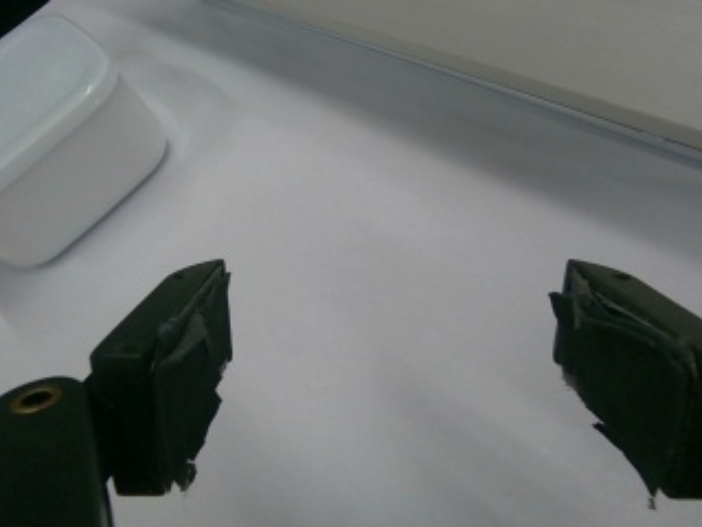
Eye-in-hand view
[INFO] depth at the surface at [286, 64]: 0.301 metres
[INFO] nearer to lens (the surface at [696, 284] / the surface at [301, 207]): the surface at [696, 284]
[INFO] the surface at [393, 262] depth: 0.215 metres
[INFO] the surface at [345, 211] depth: 0.235 metres
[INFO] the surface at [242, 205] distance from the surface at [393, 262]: 0.092 metres
